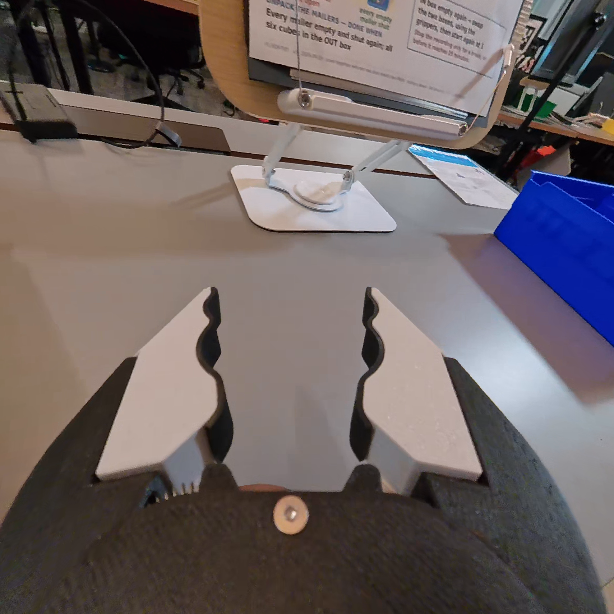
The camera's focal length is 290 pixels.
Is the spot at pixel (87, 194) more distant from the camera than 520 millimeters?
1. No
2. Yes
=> 1
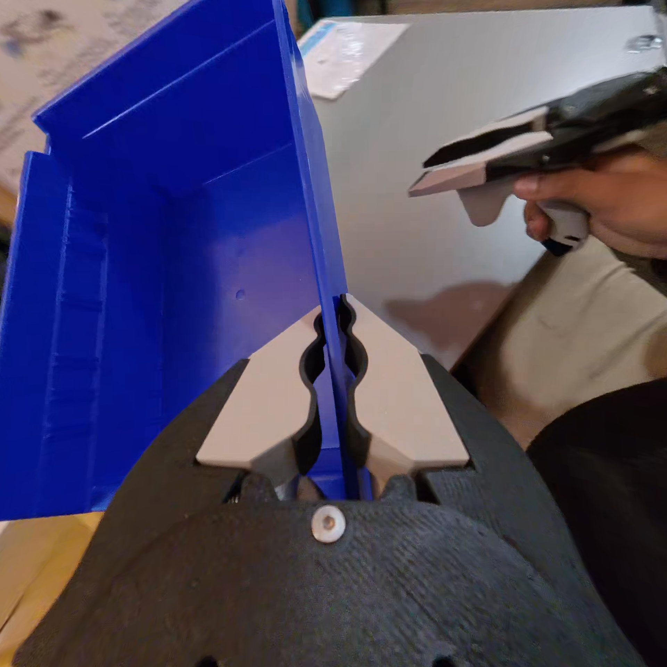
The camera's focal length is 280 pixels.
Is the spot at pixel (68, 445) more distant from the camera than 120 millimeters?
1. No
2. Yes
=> 2
